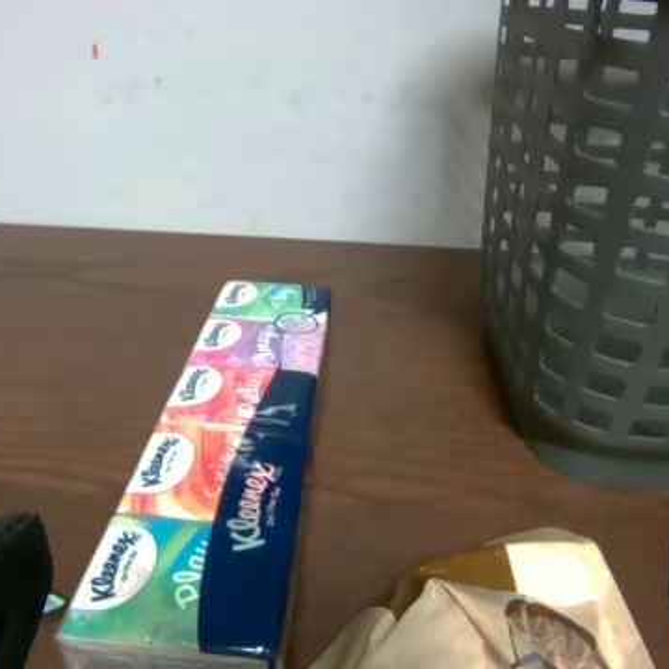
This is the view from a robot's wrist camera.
If the photo were rotated 90 degrees counterclockwise, would the Kleenex multipack at (x=231, y=463) appear below or above the crumpled beige packet at (x=517, y=604)?
A: above
B: below
B
If a plate must go to the right of both the crumpled beige packet at (x=517, y=604) and the Kleenex multipack at (x=231, y=463) in the image, which one must it go beside, the crumpled beige packet at (x=517, y=604) or the Kleenex multipack at (x=231, y=463)?
A: the crumpled beige packet
B: the Kleenex multipack
A
